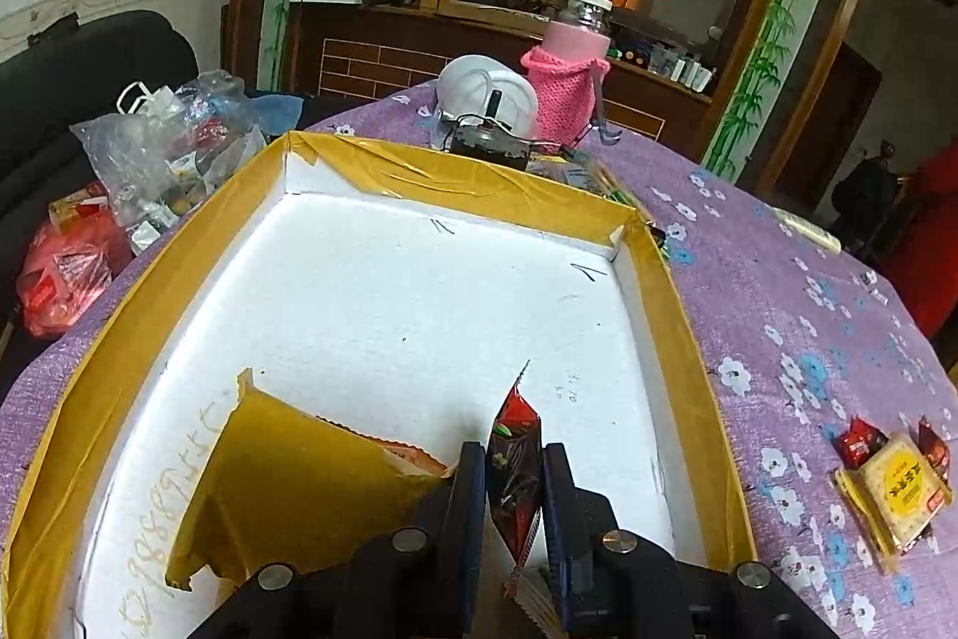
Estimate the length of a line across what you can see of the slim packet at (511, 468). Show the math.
Actual span ≈ 1.5 cm
Edge pixels: (486, 468), (541, 469)
Span in the image = √((541 - 486)² + (469 - 468)²) = 55 px
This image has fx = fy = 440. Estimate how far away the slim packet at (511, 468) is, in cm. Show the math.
Depth = focal length · actual span / span in the image = 440 · 1.5 / 55 = 12.0 cm
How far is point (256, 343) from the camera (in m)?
0.169
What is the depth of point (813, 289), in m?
0.414
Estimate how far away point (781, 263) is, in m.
0.429
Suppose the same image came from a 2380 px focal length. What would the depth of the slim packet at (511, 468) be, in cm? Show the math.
Depth = focal length · actual span / span in the image = 2380 · 1.5 / 55 = 64.9 cm
